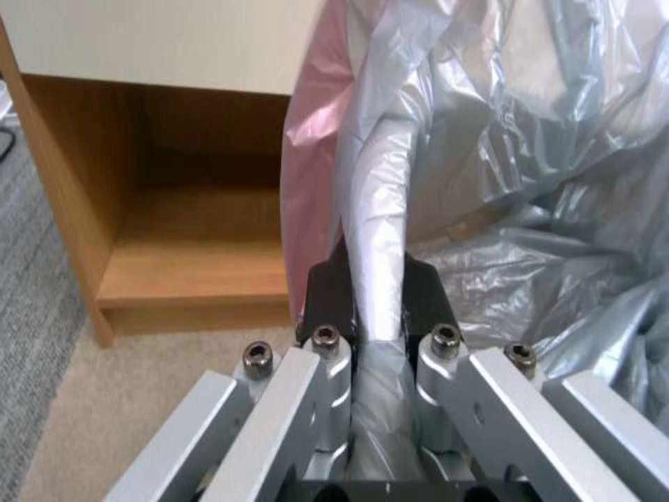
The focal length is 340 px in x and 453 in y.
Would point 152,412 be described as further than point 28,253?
No

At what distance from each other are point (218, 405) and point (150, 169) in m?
0.600

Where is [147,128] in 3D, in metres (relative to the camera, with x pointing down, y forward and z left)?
(-0.162, 0.599, 0.330)

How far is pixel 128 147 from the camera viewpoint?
0.514m

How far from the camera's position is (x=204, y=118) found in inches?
24.28

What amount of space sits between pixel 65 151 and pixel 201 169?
10.52 inches

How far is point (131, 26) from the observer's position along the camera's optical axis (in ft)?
0.888

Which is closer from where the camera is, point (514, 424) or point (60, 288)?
point (514, 424)

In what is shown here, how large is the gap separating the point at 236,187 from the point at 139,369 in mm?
261

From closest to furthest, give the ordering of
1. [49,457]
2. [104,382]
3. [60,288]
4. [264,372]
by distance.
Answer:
[264,372], [49,457], [104,382], [60,288]

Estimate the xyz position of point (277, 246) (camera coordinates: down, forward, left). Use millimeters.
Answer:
(-5, 519, 87)

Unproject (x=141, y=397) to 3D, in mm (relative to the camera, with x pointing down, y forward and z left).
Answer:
(137, 421, 239)

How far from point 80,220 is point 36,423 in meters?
0.182

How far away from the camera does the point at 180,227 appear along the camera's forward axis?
0.510 meters

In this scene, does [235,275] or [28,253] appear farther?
[28,253]

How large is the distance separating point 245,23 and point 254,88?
0.141 feet

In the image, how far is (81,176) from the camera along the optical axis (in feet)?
1.243

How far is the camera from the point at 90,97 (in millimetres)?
396

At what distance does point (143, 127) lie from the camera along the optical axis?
58.1 cm

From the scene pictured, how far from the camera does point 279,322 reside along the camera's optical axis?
0.507m

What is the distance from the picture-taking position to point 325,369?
88mm

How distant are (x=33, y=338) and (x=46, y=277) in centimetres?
9.0

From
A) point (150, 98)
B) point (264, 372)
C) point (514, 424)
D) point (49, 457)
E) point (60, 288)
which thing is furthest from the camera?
point (150, 98)
